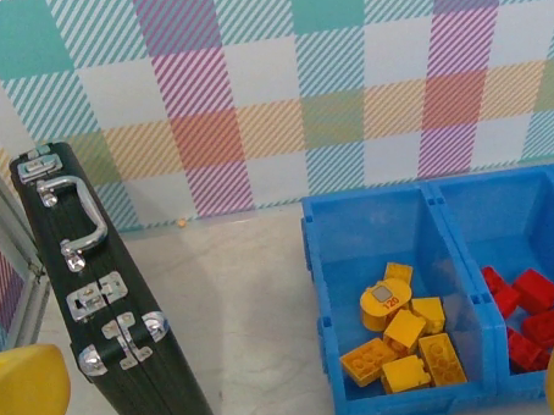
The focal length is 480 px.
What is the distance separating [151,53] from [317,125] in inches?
9.38

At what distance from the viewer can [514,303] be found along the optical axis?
1.751 feet

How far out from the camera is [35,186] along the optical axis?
18.52 inches

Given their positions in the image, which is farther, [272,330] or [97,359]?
[272,330]

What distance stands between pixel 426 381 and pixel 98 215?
0.351m

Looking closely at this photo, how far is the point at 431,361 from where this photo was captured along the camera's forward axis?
502 millimetres

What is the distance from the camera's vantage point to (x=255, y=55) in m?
0.586

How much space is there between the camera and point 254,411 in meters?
0.512

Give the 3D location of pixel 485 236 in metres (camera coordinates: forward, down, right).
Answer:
(0.621, 0.038, 0.275)

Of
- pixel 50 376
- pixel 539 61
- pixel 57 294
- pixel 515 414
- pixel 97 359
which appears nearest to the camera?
pixel 50 376

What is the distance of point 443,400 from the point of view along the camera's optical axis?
44.2 cm

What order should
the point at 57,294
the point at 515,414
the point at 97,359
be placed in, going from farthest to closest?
1. the point at 515,414
2. the point at 57,294
3. the point at 97,359

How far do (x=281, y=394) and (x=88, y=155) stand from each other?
1.301ft

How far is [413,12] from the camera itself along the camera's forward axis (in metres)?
0.572

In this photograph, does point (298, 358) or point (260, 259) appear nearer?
point (298, 358)

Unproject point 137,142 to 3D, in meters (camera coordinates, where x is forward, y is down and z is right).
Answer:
(0.648, -0.088, -0.187)

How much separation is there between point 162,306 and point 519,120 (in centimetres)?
58.2

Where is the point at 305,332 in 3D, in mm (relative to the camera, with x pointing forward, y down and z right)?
(572, 148, 34)

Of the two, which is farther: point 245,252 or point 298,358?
point 245,252

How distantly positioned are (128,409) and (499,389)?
325mm

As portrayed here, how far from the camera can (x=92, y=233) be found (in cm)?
41.7

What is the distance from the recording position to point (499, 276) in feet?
1.860

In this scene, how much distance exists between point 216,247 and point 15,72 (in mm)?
330
